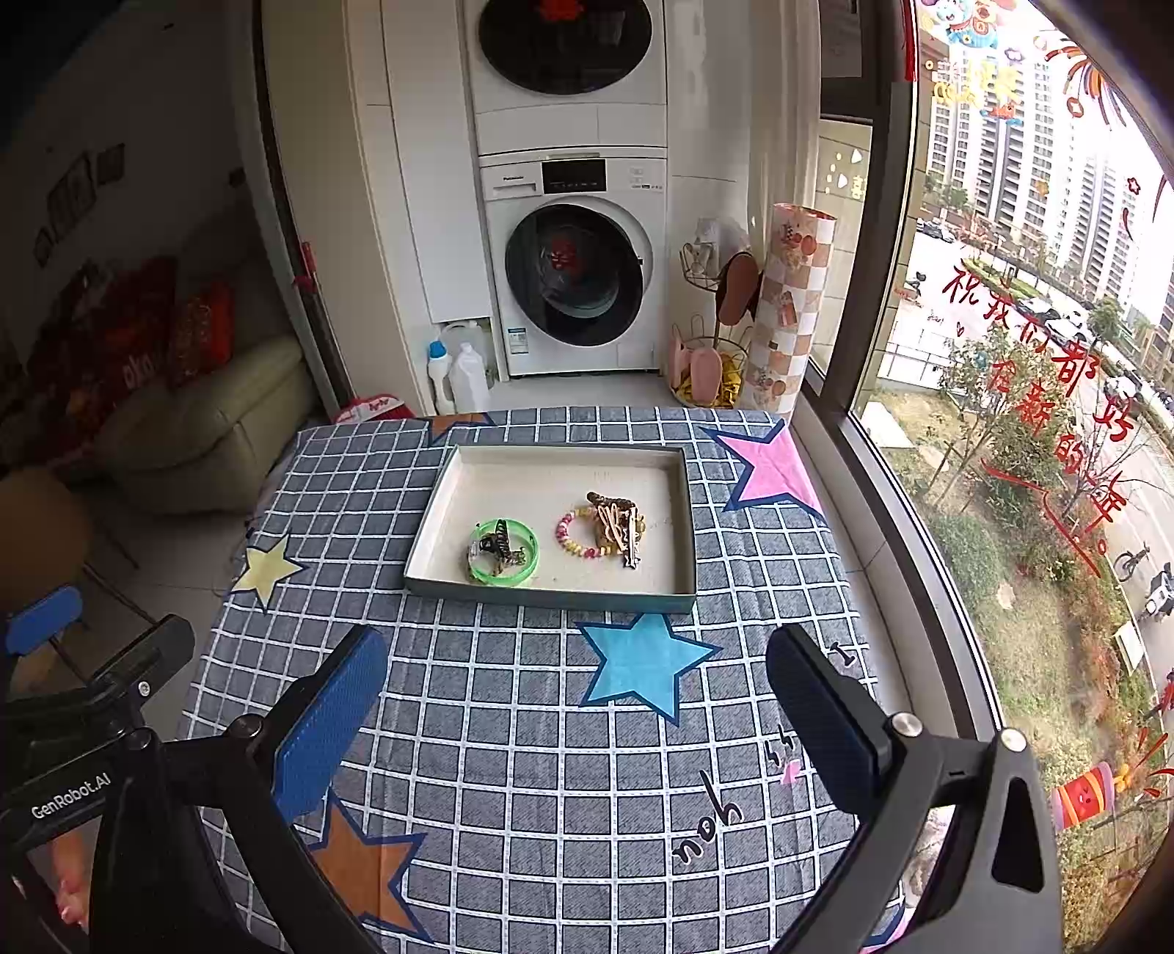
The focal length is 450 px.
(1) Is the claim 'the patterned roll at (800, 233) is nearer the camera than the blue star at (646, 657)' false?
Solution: Yes
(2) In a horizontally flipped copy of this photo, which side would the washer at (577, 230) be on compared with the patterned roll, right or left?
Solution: Right
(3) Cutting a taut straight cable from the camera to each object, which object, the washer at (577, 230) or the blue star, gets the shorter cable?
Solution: The blue star
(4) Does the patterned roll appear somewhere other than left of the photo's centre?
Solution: Yes
